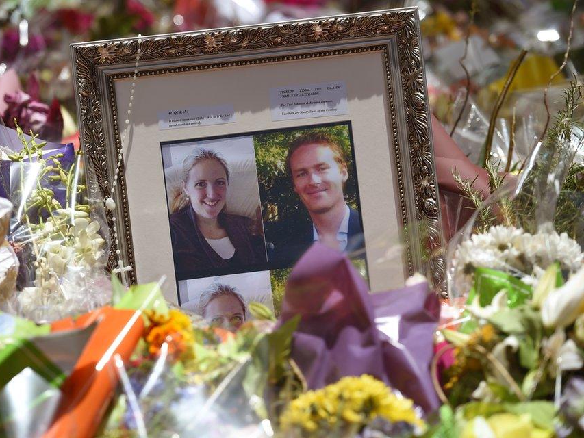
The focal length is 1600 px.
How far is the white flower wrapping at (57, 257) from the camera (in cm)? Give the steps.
Opposite edges: (61, 209), (61, 318)
Actual span ≈ 11.2 cm
Span in the image = 318 - 209 = 109 px
Distance from the camera = focal length × actual span / span in the image = 1600 × 11.2 / 109 = 164.4 cm
